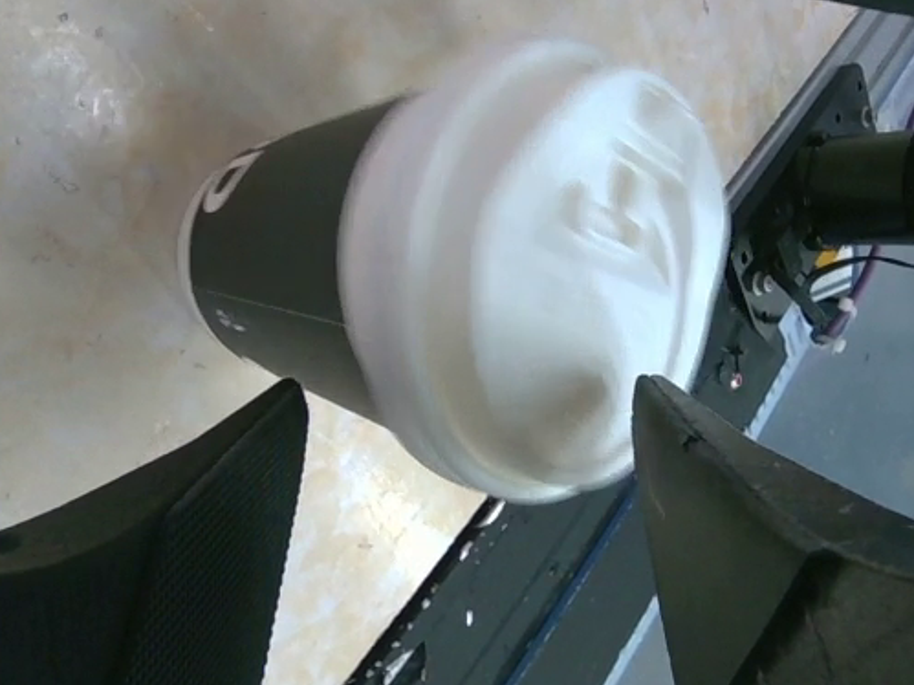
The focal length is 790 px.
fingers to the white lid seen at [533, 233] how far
37 millimetres
